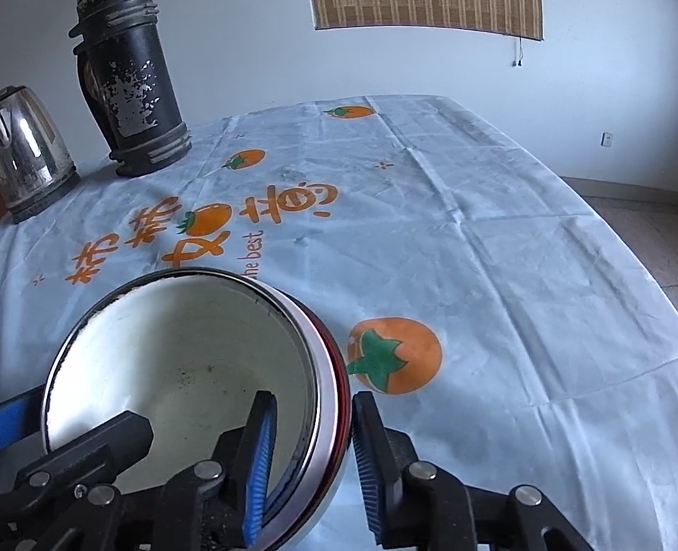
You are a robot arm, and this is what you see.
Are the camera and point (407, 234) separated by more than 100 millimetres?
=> yes
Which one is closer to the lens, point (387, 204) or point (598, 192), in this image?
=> point (387, 204)
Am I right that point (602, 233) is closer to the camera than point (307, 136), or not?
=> yes
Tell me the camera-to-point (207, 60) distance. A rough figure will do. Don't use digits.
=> one thousand three hundred ninety-nine millimetres
